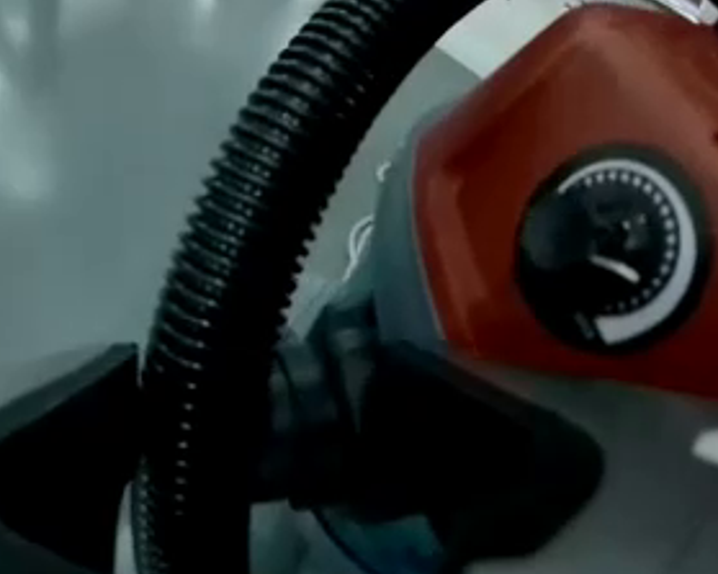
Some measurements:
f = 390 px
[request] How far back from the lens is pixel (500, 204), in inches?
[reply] That's 4.9 in.
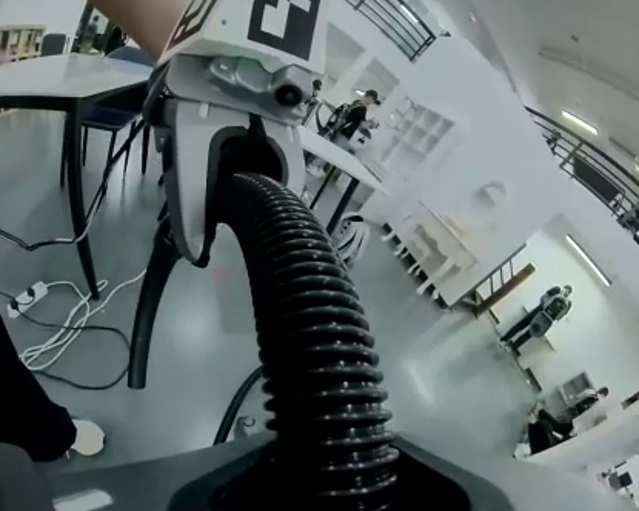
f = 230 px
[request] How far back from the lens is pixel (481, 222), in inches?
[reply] That's 100.0 in.
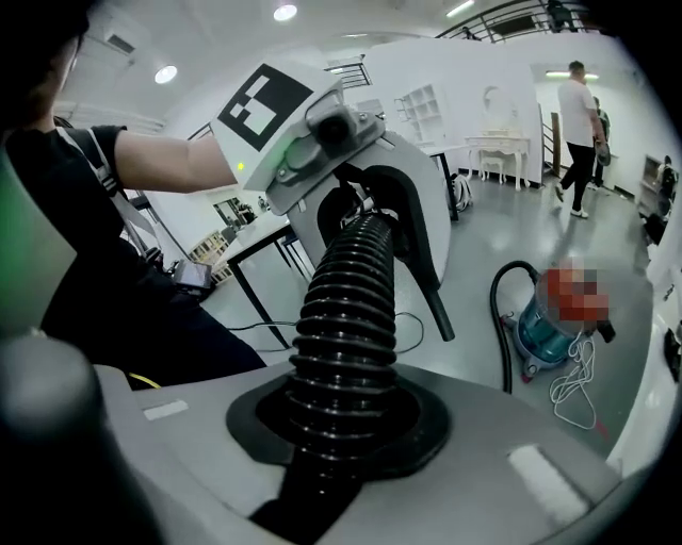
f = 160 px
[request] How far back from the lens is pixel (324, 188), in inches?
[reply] That's 4.2 in.
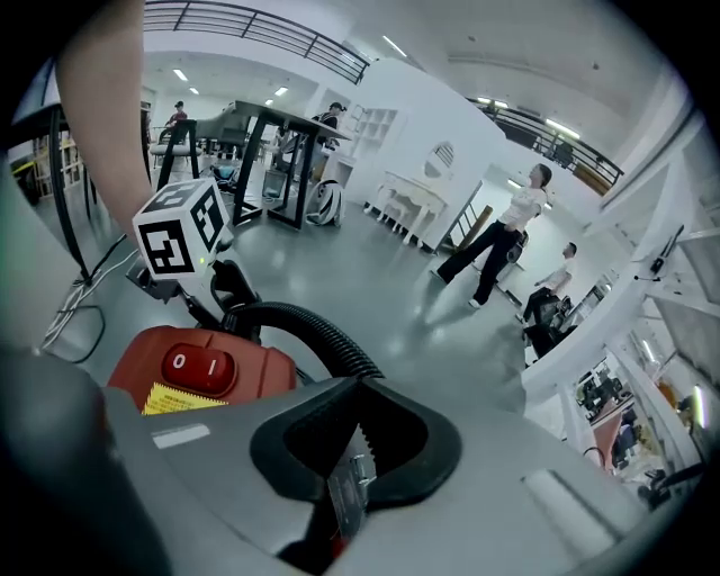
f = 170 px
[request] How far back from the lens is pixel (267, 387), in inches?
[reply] That's 4.4 in.
